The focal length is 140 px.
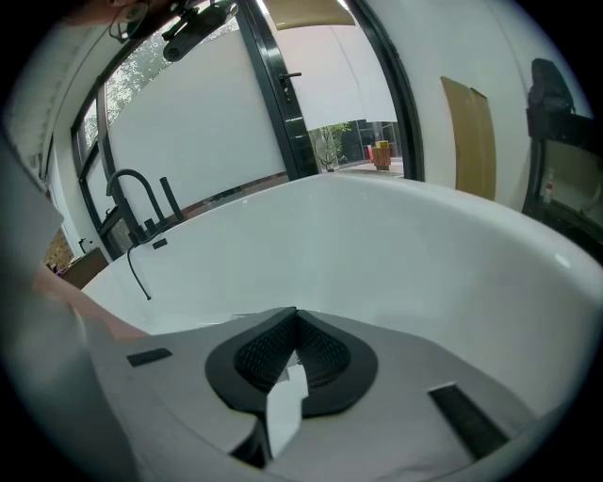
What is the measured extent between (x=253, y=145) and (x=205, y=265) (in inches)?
27.65

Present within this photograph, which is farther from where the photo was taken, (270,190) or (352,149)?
(352,149)

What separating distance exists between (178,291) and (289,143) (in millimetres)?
939

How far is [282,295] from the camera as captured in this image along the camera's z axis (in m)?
0.493

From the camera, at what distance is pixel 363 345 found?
0.185ft

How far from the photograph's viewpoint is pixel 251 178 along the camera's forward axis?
0.809m

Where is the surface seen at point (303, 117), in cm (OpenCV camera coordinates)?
(2.0, -69.0, 65.0)

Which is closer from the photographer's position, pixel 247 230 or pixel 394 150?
pixel 247 230

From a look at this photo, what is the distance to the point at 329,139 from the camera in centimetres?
74.1

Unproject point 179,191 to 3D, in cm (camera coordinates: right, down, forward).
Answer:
(-85.4, -34.4, 79.8)

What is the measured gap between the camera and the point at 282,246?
0.449 m

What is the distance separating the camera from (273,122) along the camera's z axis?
64.8 centimetres

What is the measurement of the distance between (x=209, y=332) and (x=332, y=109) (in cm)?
100.4

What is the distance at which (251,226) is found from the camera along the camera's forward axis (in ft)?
1.408

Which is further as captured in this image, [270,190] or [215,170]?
[215,170]

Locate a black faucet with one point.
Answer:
[152, 195]

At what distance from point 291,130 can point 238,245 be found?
2.251 feet

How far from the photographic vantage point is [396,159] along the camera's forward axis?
838 mm
